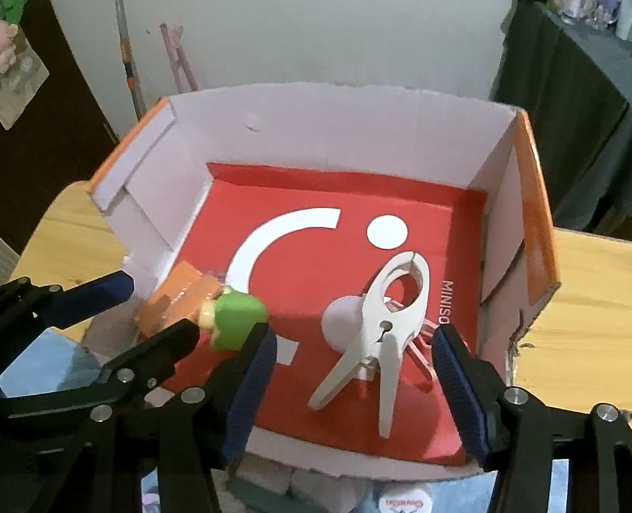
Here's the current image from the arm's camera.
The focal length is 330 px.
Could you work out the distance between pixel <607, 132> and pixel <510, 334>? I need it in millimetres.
431 mm

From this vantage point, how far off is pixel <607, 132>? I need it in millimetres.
320 mm

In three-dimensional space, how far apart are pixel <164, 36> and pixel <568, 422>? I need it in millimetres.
1422 mm

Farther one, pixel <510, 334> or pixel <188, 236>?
Pixel <188, 236>

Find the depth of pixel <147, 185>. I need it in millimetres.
244 mm

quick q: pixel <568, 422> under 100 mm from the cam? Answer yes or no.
Yes

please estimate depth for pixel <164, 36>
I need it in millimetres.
961 mm

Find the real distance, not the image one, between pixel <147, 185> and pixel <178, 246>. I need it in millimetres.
68 mm

